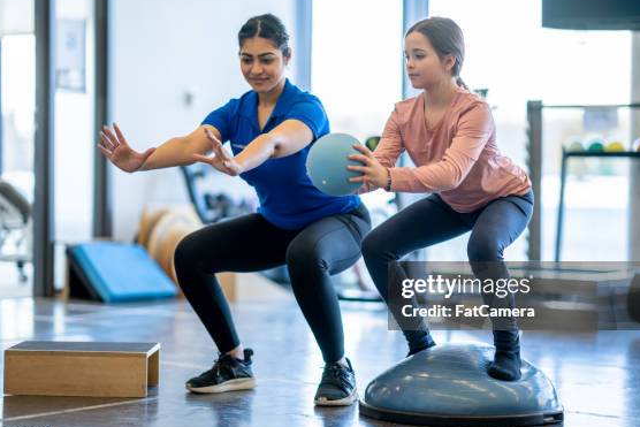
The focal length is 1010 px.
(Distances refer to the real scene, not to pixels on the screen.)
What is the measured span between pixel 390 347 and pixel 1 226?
3154mm

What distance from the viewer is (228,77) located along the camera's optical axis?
813cm

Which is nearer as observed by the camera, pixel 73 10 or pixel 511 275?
pixel 511 275

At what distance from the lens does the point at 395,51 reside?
762cm

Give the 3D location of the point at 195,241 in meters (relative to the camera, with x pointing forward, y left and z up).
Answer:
(3.42, 0.42, -0.09)

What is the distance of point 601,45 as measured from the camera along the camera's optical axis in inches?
261

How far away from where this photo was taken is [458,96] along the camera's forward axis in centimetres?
310

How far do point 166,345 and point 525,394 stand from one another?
2.14m

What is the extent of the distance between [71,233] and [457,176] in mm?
4819

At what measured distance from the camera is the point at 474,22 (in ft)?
23.1

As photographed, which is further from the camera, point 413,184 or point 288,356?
point 288,356

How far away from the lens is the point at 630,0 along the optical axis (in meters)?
5.70

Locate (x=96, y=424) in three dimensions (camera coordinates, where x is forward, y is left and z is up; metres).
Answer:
(2.97, 0.66, -0.62)

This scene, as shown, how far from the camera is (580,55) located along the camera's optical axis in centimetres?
672

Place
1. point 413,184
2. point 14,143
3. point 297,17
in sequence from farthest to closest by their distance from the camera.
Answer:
point 297,17
point 14,143
point 413,184

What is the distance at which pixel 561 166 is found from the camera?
254 inches

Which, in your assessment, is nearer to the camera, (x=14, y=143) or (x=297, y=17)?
(x=14, y=143)

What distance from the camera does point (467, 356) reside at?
3.08 metres

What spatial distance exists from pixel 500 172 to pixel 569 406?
82 centimetres

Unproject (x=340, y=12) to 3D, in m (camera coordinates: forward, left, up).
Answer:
(8.01, -0.16, 1.60)

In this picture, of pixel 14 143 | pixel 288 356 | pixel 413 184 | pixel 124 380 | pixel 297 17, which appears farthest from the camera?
pixel 297 17

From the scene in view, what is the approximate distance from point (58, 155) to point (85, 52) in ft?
2.60

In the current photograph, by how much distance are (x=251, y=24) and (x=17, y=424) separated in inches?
56.2
